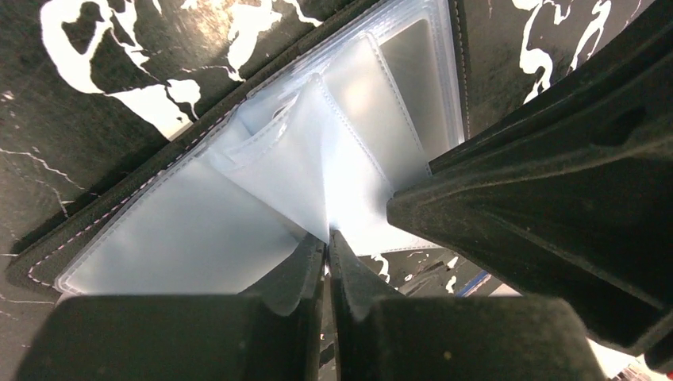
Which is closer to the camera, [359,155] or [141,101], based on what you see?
[141,101]

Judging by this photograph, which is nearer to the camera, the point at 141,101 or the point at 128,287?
the point at 141,101

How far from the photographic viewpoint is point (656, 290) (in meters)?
0.077

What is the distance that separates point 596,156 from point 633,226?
0.026 metres

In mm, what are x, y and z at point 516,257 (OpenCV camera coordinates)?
(56, 19, 103)

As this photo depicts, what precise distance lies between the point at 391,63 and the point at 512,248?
69 mm

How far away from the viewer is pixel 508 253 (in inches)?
4.08

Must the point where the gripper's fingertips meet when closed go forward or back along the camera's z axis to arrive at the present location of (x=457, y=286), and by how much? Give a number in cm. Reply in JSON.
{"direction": "forward", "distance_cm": 14.9}

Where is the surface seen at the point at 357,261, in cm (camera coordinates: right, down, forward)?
(0.8, 2.0, 10.4)

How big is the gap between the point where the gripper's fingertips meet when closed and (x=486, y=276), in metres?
0.228

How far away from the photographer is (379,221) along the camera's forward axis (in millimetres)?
142

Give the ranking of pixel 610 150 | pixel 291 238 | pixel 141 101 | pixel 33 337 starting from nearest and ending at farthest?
pixel 33 337
pixel 610 150
pixel 141 101
pixel 291 238

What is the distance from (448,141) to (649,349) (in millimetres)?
95

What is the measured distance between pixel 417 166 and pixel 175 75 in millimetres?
87

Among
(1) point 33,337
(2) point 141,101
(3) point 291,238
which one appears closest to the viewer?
(1) point 33,337

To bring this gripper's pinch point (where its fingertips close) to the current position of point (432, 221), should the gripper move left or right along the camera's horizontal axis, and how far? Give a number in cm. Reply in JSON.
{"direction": "right", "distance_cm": 3.6}

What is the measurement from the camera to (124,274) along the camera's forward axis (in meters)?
0.110

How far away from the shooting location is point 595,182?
74mm

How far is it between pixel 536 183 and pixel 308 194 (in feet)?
0.224

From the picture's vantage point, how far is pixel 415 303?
1.30 inches

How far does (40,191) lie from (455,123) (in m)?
0.146

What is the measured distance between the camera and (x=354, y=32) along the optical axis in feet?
0.340

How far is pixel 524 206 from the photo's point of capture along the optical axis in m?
0.090

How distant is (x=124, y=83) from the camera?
8.3 centimetres

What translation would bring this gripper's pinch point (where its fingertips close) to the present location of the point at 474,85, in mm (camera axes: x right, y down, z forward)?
(67, -66, 3)

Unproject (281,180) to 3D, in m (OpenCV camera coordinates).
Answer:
(-0.016, -0.004, 0.112)

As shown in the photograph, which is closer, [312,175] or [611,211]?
[611,211]
